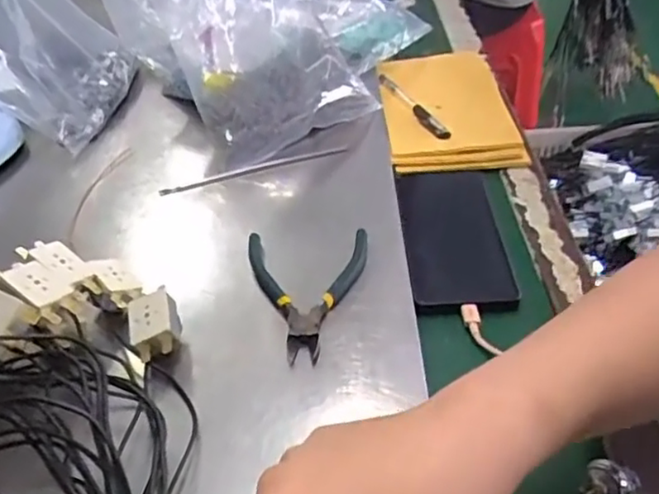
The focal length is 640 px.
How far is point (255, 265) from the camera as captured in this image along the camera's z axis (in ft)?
1.53

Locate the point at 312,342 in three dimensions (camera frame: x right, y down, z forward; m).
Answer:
(-0.011, 0.062, 0.416)

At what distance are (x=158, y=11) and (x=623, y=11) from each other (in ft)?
6.97

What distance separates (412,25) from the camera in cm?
78.4

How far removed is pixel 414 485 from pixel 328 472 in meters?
0.03

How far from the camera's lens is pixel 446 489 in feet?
0.76

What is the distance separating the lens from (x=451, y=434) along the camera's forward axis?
23.9 centimetres

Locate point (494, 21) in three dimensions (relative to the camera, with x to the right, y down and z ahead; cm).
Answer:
(38.5, -53.0, 149.3)

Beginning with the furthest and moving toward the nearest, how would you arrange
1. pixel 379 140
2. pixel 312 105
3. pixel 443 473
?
pixel 379 140
pixel 312 105
pixel 443 473

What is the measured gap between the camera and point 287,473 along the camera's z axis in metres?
0.26

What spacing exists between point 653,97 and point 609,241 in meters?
1.56

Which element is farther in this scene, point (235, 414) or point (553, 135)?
point (553, 135)

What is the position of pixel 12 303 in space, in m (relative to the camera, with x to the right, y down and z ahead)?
(-0.182, 0.033, 0.366)

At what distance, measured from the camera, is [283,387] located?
1.291 ft

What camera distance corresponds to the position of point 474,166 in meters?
0.60

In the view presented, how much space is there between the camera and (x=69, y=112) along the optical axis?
0.64 metres

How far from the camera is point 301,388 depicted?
392mm

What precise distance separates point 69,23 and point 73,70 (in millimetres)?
53

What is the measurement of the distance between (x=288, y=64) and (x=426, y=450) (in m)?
0.45

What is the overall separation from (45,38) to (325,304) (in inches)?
17.41

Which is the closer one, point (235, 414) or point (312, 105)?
point (235, 414)

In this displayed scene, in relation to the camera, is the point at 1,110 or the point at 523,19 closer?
the point at 1,110

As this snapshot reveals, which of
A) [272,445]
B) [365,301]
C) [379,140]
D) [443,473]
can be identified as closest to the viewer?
[443,473]
